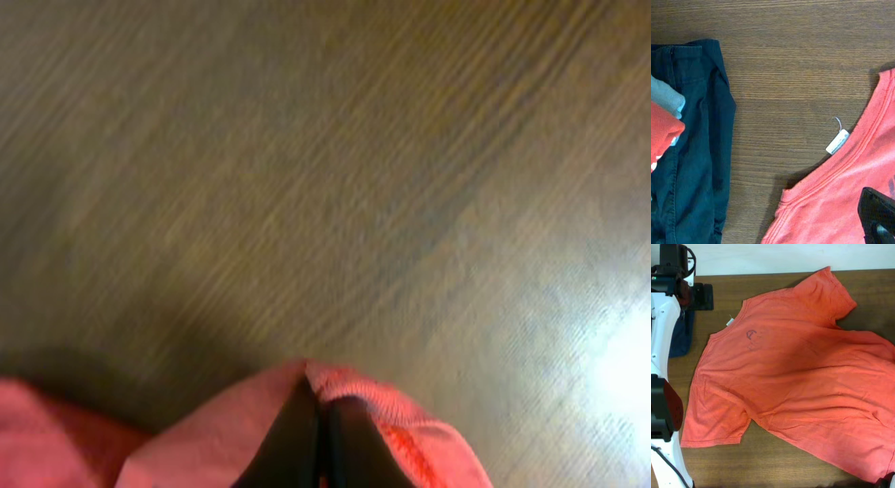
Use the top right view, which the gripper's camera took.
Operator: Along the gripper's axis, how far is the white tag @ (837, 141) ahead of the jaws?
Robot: 14.8 cm
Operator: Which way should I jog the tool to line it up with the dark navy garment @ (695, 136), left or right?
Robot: left
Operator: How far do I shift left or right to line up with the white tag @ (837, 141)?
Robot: right 9.6 cm
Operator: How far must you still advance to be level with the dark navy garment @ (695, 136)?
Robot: 13.3 cm
